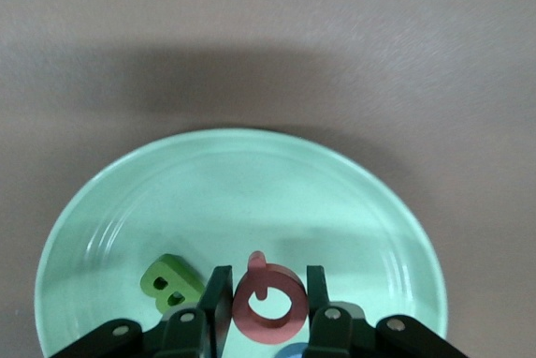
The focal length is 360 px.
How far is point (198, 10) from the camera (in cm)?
16.8
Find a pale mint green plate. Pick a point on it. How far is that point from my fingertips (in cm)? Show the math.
Where the fingertips would meet: pixel (268, 285), depth ≈ 16.4 cm
Pale mint green plate: pixel (210, 198), depth ≈ 18.6 cm
Ahead = object depth - fingertip depth = 18.6 - 16.4 = 2.2 cm
Right of the fingertips ≈ -3.1 cm
Down from the fingertips ≈ -3.7 cm
Distance = √(ahead² + right² + down²) = √(2.2² + (-3.1)² + (-3.7)²) = 5.3 cm
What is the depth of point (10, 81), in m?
0.177
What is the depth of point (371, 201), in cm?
17.7
